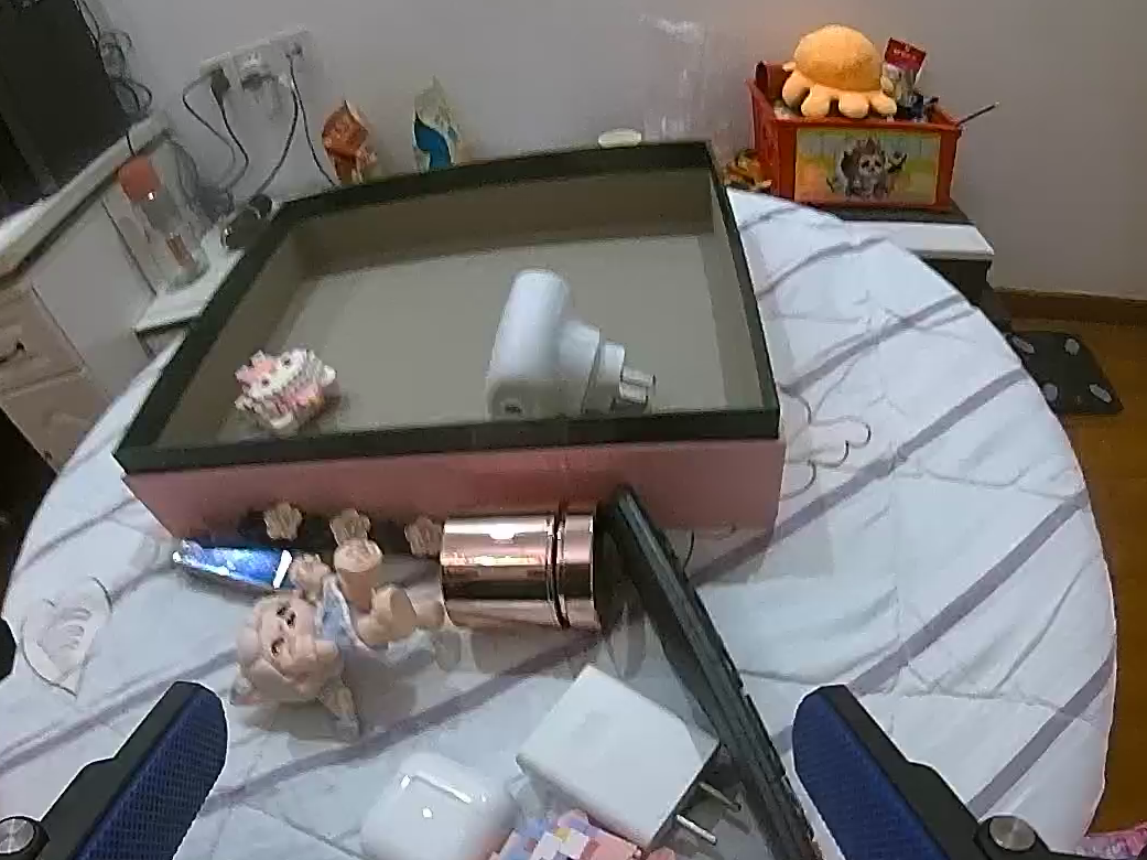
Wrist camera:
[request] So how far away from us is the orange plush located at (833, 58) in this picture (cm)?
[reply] 78.0 cm
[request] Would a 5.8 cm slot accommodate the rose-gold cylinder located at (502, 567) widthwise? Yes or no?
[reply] Yes
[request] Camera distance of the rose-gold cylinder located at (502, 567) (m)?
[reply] 0.219 m
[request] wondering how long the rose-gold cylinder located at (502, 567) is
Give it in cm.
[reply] 5.2 cm
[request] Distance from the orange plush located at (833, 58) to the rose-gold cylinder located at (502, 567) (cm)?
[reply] 101.6 cm
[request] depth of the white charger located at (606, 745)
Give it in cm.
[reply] 18.8 cm
